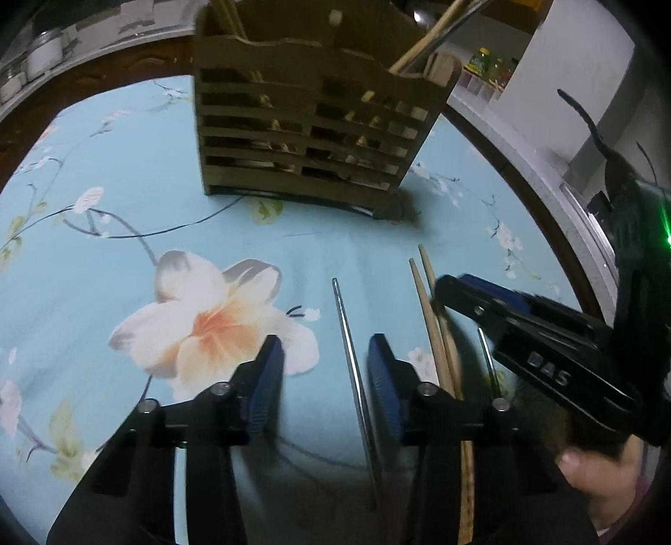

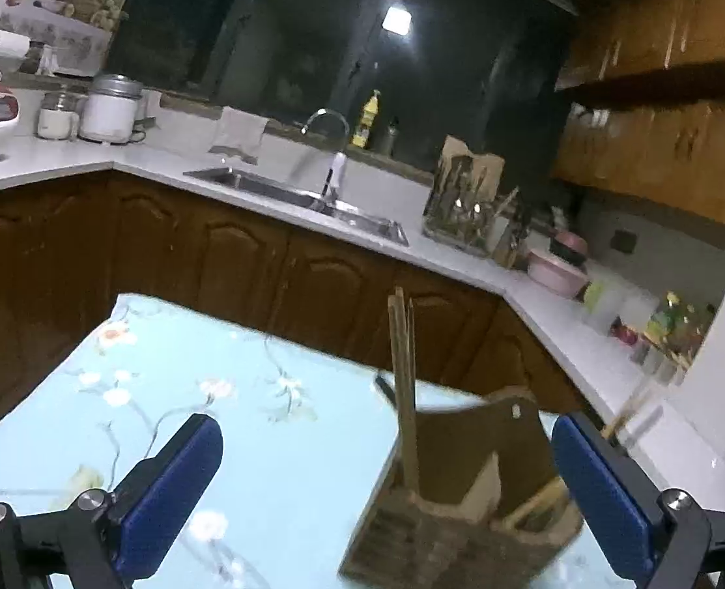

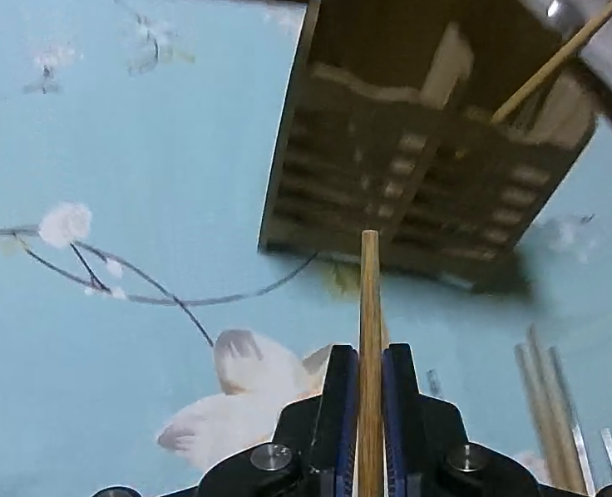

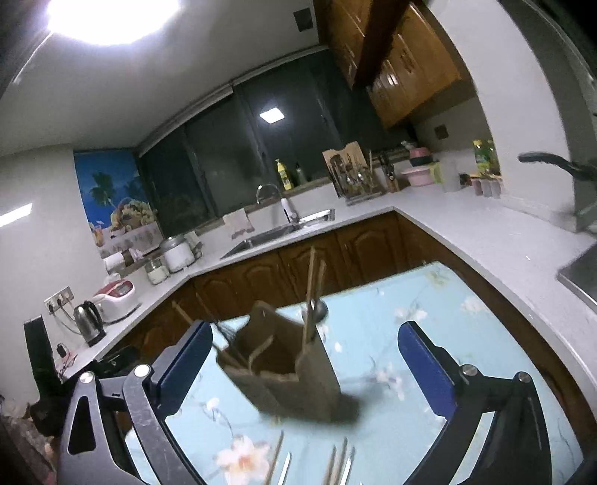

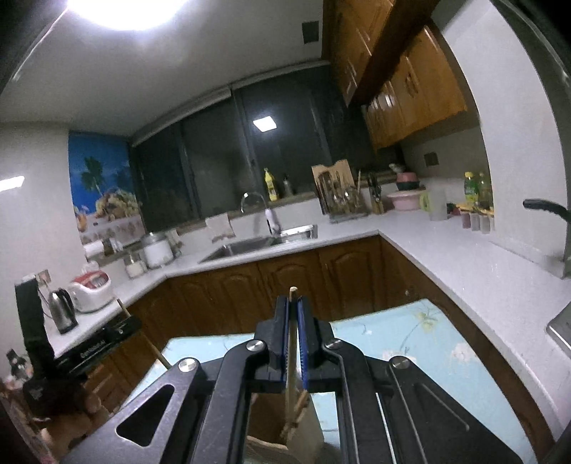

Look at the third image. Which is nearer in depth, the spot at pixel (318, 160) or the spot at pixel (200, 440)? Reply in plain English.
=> Closer: the spot at pixel (200, 440)
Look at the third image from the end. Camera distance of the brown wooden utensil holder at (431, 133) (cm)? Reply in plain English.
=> Approximately 22.5 cm.
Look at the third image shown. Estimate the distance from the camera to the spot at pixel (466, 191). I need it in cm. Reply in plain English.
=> Roughly 25.2 cm.
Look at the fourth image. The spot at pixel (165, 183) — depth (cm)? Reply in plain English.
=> It's roughly 205.3 cm from the lens.
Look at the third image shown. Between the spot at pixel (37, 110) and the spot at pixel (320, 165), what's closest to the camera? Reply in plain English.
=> The spot at pixel (320, 165) is in front.
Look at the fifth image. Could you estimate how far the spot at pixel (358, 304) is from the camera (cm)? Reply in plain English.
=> It's 126.7 cm away.
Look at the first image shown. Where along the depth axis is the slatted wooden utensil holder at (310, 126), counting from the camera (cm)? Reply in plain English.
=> It's roughly 13.5 cm from the lens.
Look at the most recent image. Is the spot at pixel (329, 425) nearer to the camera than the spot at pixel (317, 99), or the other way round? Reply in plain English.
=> The spot at pixel (329, 425) is nearer.
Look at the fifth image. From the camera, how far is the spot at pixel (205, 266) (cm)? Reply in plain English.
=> 131.6 cm from the camera.
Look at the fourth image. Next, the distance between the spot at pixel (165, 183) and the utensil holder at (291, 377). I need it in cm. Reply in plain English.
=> The distance is about 249.5 cm.
